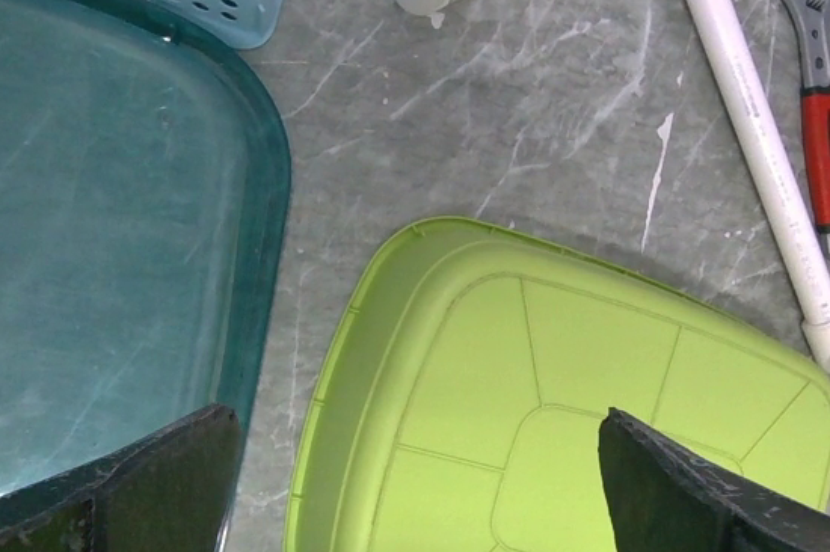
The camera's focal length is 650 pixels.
* **depth of the large container located at 503,337:** 346mm
* **the large container located at 503,337 left-right relation to gripper:** right
